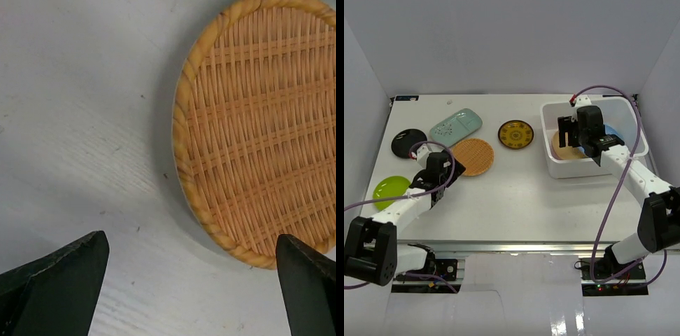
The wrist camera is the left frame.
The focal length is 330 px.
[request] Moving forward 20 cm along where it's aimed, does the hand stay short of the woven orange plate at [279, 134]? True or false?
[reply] False.
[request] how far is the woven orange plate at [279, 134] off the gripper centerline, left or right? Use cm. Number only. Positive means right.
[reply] 5.7
